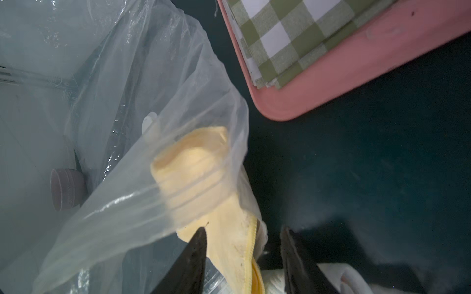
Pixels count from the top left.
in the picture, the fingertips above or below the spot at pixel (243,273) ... above
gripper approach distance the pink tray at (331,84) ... 9.2cm
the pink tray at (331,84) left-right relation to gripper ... right
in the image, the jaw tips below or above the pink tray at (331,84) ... below
